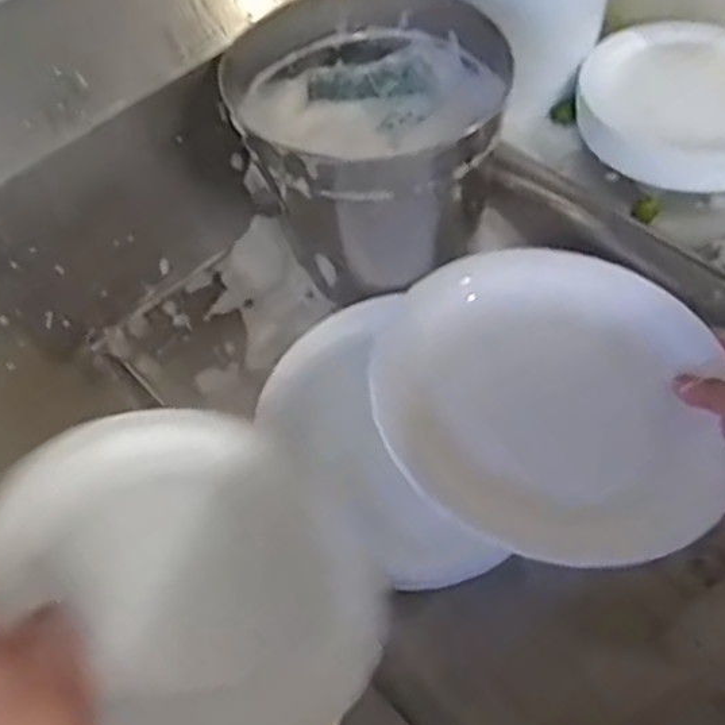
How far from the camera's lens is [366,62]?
26.33 inches

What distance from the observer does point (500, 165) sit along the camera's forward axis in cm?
70.4

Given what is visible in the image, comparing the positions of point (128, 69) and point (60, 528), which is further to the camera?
point (128, 69)

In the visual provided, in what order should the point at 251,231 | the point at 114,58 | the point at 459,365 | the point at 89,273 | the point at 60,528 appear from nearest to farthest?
the point at 60,528 → the point at 459,365 → the point at 114,58 → the point at 89,273 → the point at 251,231

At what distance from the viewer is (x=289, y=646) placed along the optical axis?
19.88 inches

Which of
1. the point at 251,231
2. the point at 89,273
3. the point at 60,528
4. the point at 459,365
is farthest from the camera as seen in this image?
the point at 251,231

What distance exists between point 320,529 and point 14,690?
0.211 m

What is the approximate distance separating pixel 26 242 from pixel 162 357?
150 millimetres

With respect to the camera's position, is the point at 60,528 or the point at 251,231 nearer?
the point at 60,528

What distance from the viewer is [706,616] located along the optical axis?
53.9 centimetres

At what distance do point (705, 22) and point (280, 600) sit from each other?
2.054ft

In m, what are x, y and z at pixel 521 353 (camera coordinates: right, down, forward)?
(0.101, -0.006, 0.512)

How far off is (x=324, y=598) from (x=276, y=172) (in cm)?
29.7

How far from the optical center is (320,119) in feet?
2.042

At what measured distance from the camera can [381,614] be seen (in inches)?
20.90

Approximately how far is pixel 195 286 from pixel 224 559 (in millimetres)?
304

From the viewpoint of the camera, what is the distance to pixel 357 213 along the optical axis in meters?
0.607

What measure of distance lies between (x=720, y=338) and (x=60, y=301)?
49.2 centimetres

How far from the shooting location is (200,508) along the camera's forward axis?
0.506 metres

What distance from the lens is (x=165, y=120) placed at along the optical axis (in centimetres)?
69.0

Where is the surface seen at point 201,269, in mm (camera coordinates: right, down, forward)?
(-148, -86, 749)

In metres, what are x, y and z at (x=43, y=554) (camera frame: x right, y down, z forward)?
(-0.174, 0.105, 0.454)

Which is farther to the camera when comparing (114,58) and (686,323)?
(114,58)
